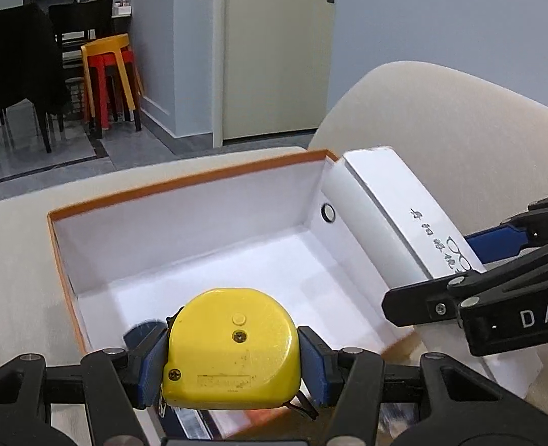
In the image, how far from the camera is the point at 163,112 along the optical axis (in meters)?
1.864

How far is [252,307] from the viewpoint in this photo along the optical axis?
0.132 m

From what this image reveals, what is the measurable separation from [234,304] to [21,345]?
284mm

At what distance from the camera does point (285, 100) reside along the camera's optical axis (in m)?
2.028

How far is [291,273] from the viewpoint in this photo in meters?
0.405

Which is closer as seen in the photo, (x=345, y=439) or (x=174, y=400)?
(x=345, y=439)

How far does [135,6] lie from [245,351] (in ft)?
7.748

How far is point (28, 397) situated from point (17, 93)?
1.990m

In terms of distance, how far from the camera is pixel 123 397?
0.072 meters

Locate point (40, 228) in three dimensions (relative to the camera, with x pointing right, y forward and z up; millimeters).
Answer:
(-268, 380, -4)

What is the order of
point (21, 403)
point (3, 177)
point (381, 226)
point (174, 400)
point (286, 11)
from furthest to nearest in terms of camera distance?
point (286, 11) → point (3, 177) → point (381, 226) → point (174, 400) → point (21, 403)

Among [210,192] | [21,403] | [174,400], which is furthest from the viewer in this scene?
[210,192]

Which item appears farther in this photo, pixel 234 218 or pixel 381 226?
pixel 234 218

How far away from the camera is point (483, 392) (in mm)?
75

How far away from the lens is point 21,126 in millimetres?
2154

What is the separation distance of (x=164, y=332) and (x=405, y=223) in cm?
11.6

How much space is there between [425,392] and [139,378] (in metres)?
0.076

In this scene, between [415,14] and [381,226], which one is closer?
[381,226]

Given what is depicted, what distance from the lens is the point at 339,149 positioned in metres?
0.591

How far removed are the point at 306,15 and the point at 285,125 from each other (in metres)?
0.643

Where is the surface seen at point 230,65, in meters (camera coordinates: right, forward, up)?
(-0.203, 1.757, 0.777)

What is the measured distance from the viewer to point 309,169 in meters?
0.397

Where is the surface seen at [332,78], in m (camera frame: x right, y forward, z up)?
(0.154, 0.918, 0.368)
